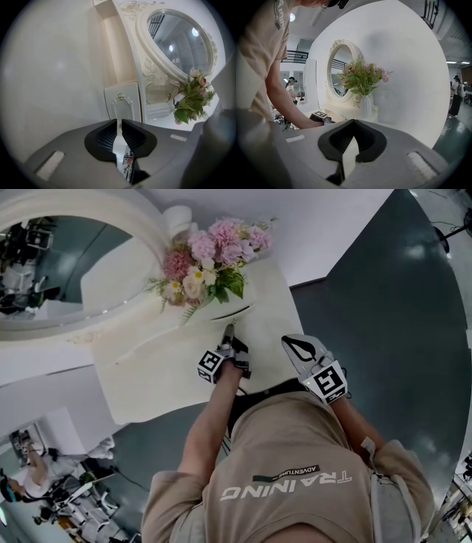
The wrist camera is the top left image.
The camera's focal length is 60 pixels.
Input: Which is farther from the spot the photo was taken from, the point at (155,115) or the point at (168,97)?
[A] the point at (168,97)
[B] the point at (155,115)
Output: A
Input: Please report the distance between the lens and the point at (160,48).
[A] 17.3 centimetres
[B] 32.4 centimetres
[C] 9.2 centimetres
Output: A
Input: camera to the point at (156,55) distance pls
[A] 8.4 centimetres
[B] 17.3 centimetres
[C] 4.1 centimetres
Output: B
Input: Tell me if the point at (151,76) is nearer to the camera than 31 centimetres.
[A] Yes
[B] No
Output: A
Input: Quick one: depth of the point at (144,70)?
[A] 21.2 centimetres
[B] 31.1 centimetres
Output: A
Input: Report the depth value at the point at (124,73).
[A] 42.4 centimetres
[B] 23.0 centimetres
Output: B
